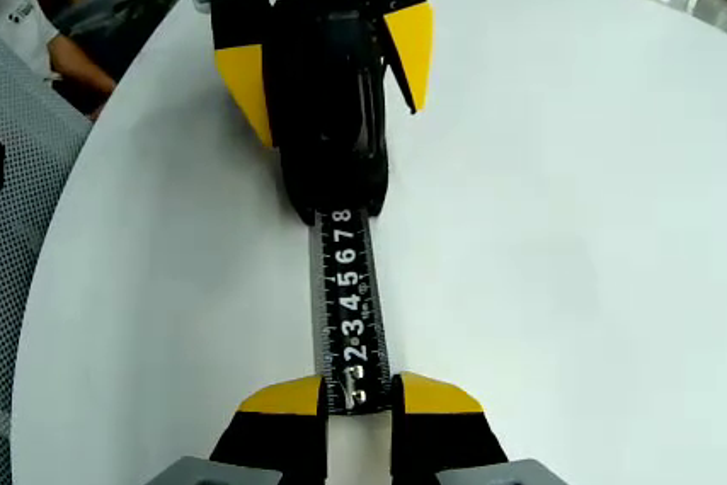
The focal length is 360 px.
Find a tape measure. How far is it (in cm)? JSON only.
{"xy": [354, 370], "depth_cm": 11.8}
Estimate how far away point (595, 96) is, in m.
0.226
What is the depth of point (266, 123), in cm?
15.1
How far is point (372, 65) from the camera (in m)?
0.127
